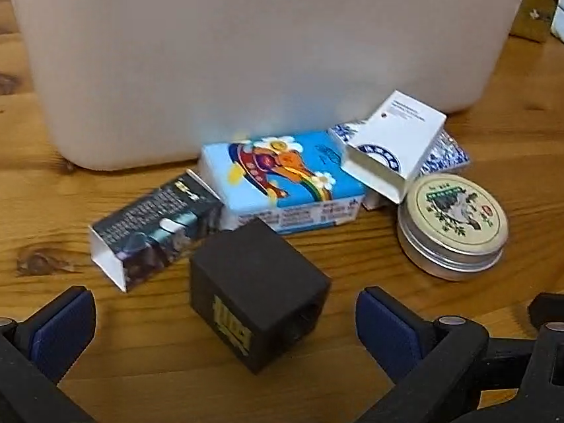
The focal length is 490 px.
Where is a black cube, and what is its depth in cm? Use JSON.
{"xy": [255, 303], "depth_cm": 15.4}
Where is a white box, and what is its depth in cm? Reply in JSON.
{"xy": [401, 141], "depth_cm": 21.2}
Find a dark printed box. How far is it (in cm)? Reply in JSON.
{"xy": [156, 230], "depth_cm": 18.6}
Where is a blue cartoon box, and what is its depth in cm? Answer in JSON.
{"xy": [282, 180], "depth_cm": 21.0}
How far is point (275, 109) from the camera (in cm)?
22.9
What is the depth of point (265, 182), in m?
0.209
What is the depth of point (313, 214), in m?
0.212
